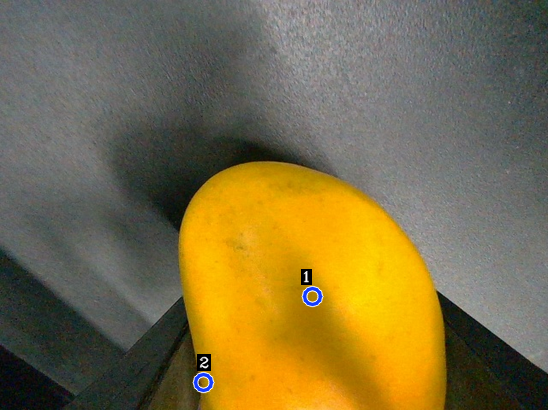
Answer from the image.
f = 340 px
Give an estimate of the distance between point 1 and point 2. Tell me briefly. Measured point to point, point 1 and point 2 are 3.0 cm apart.
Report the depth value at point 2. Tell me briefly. From the lens, point 2 is about 7.1 cm away.
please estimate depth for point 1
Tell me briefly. From the lens, point 1 is about 6.5 cm away.
